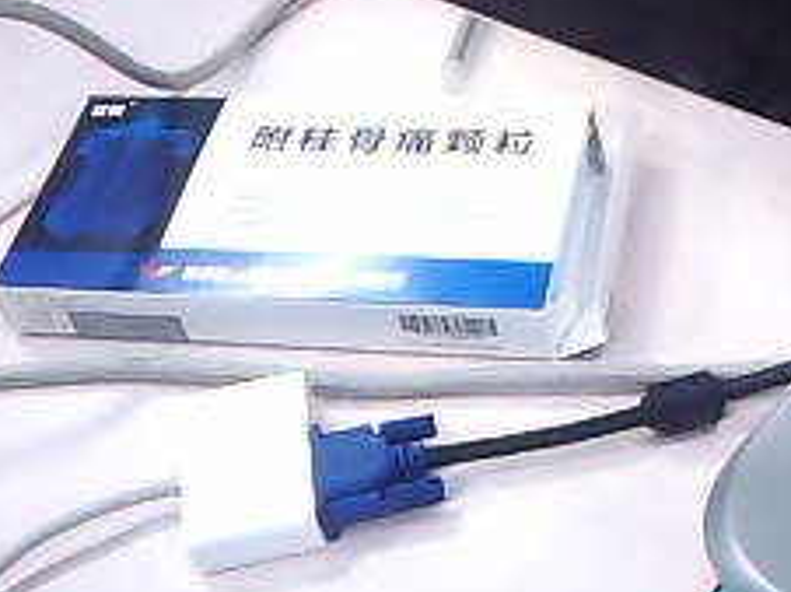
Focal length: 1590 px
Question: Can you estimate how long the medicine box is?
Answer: 202 mm

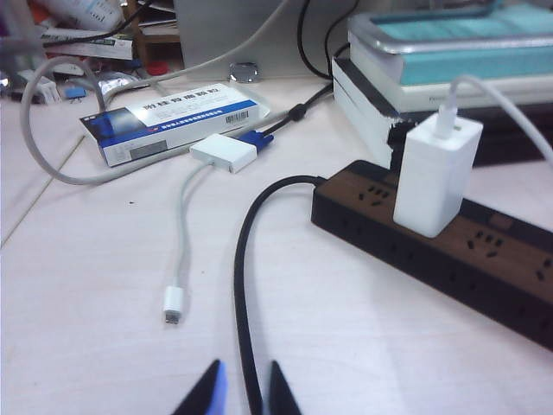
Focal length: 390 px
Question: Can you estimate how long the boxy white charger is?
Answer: 83 mm

